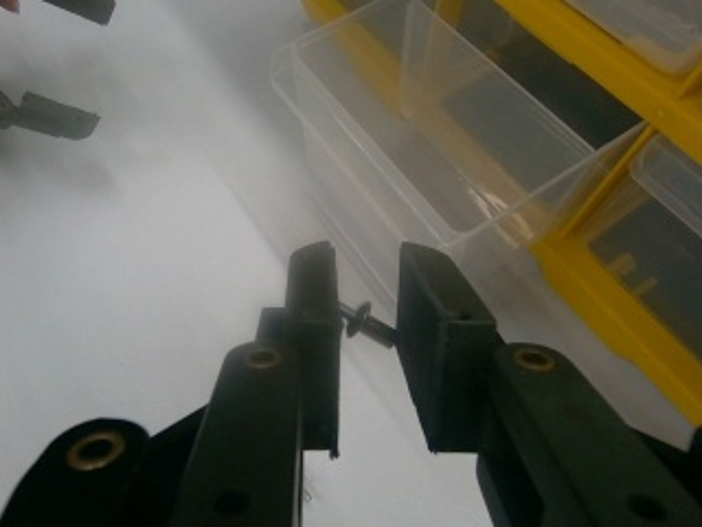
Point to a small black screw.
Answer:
[367,321]

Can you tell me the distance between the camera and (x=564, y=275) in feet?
0.823

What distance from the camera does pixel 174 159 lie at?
1.000 ft

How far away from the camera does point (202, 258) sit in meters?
0.275

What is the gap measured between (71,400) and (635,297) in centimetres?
28.8

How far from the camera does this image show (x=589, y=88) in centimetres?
22.6

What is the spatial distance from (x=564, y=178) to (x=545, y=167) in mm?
51

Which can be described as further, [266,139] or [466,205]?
[266,139]

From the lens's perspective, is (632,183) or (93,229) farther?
(93,229)

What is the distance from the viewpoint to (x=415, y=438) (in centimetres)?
23.2

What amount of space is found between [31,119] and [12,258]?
0.086m

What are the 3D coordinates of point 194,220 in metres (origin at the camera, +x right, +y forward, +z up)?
(-0.096, 0.286, 0.026)

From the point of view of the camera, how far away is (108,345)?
0.821 feet

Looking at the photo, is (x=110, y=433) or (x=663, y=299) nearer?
(x=110, y=433)

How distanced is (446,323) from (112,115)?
324 millimetres

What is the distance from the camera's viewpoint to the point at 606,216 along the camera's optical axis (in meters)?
0.229

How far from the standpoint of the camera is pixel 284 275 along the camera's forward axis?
270mm

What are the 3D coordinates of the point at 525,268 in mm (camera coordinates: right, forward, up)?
(97, 273, -3)
